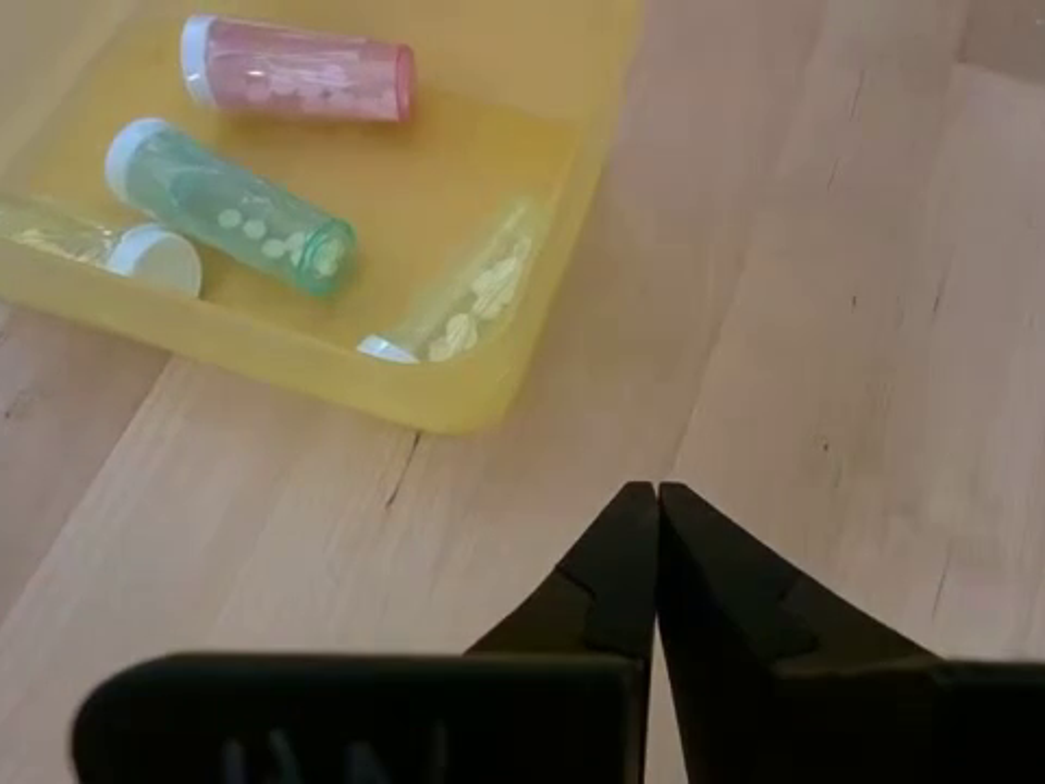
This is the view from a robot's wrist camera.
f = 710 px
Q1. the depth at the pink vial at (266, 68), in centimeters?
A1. 20.6cm

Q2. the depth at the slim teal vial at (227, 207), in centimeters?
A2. 19.0cm

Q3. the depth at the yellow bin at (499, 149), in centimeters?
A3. 22.9cm

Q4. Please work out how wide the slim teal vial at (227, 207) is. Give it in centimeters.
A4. 2.2cm

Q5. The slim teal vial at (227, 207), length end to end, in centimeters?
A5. 7.0cm

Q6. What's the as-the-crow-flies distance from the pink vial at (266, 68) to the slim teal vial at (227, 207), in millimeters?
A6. 48mm

